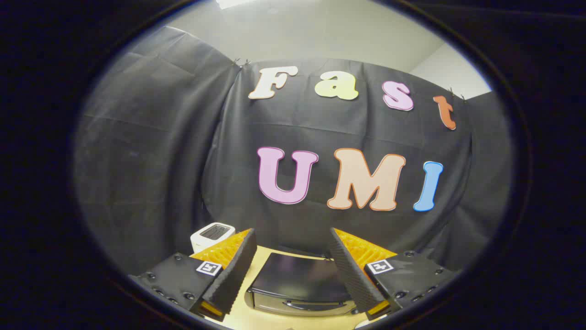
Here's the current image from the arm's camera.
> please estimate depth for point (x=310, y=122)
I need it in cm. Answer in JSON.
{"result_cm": 69.6}
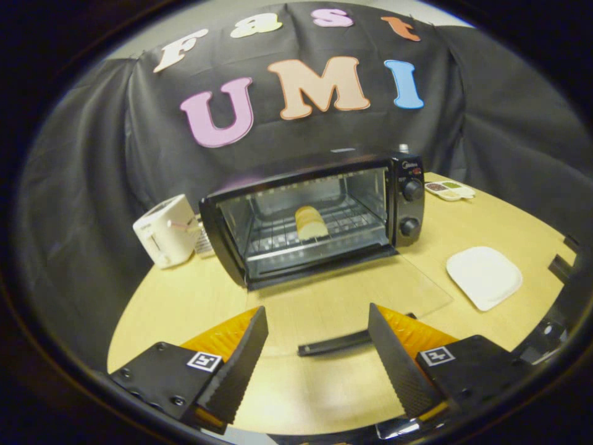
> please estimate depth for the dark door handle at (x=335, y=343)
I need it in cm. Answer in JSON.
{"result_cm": 18.5}
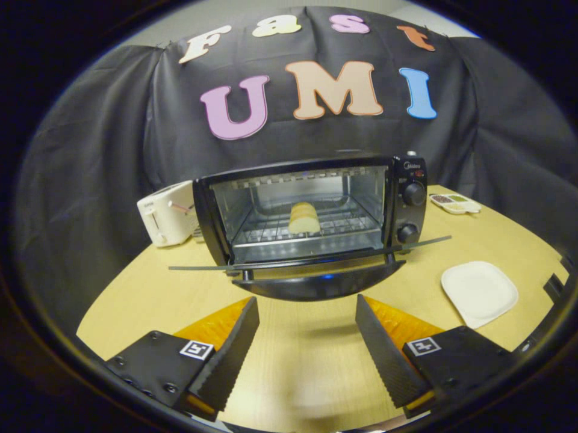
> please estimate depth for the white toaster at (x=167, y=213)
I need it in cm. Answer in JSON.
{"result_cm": 45.8}
